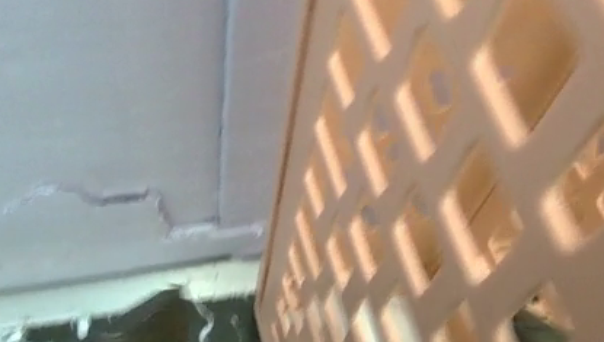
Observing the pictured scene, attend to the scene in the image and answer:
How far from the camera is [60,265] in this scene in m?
0.283

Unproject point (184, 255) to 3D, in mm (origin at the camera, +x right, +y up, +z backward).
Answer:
(-54, -40, -294)

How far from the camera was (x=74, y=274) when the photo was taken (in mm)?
283

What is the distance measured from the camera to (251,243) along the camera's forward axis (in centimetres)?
30.1

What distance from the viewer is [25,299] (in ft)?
0.899

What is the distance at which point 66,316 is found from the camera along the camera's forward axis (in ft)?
0.885

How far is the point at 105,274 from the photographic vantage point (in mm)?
284

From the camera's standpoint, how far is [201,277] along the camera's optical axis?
28.9 centimetres

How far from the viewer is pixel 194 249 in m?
0.295

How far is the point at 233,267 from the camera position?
0.965ft
